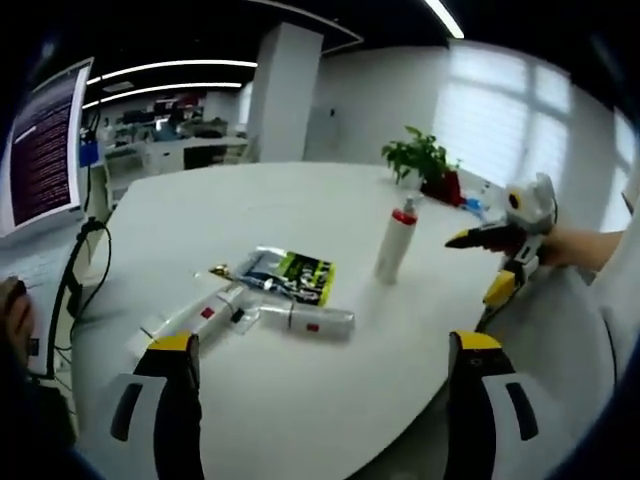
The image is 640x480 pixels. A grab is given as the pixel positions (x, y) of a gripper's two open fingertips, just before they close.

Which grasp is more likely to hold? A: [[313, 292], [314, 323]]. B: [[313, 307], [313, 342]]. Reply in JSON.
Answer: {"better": "B", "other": "finger_hits_object"}

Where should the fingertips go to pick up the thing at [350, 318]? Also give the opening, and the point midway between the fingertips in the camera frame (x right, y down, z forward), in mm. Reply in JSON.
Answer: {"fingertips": [[300, 300], [309, 347]], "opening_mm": 80, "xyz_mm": [-27, 111, 270]}

